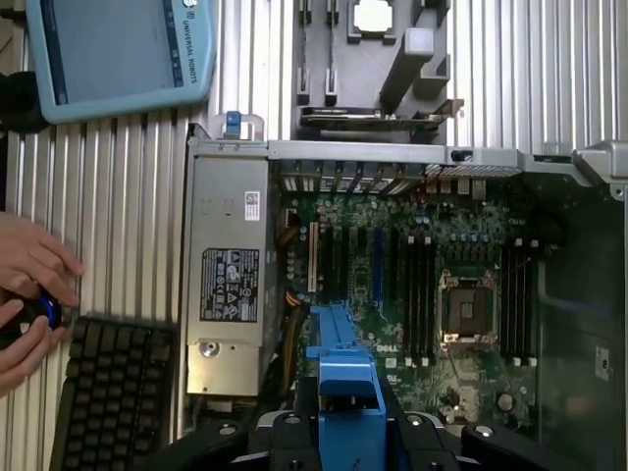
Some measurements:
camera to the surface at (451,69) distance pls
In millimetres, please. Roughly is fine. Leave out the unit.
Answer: 519
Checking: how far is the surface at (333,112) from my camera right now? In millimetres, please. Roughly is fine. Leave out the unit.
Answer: 434
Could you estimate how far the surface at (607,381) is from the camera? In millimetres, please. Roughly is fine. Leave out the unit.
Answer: 370
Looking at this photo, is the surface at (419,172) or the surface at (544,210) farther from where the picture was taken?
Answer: surface at (544,210)
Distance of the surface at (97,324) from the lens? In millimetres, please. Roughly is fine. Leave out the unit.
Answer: 473
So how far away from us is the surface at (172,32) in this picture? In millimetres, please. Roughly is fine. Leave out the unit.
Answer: 481
